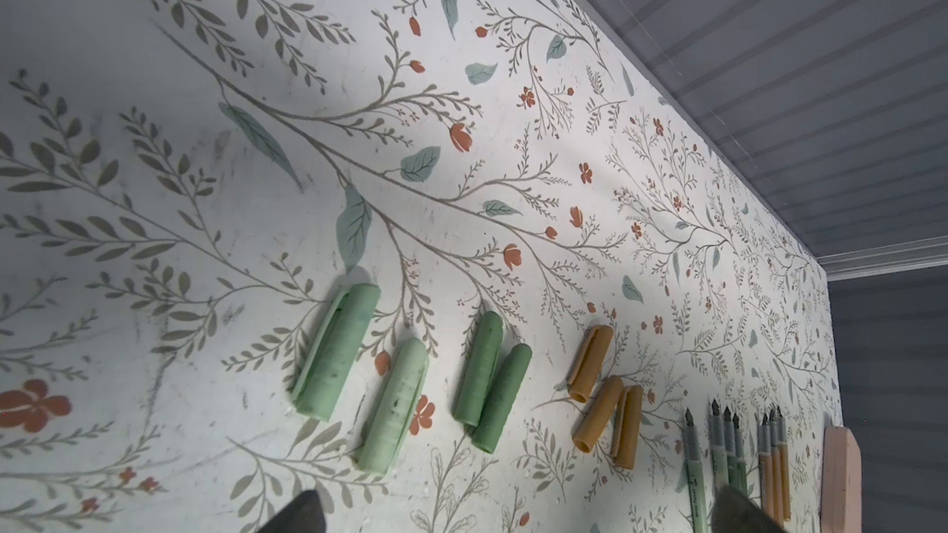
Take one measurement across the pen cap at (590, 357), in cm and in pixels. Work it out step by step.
Physical span: about 5.5 cm
Edge pixels: (575, 400), (603, 325)
Apparent span = sqrt((603 - 575)^2 + (400 - 325)^2) = 80 px
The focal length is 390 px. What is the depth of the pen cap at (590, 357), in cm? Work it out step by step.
Distance from the camera = focal length * physical span / apparent span = 390 * 5.5 / 80 = 26.8 cm
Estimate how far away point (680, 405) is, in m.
0.352
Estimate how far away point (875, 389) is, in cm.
71.0
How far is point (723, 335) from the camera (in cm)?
43.0
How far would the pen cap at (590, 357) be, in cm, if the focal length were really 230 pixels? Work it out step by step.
Distance from the camera = focal length * physical span / apparent span = 230 * 5.5 / 80 = 15.8 cm
